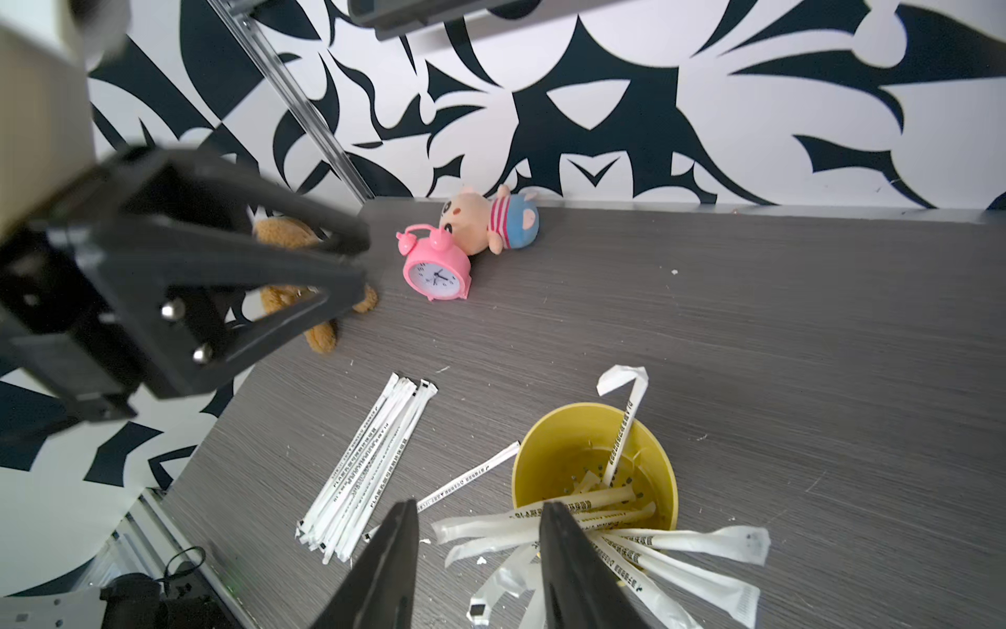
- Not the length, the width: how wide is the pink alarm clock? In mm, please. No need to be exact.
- That'd be about 98mm.
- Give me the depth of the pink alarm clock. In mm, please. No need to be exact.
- Roughly 537mm.
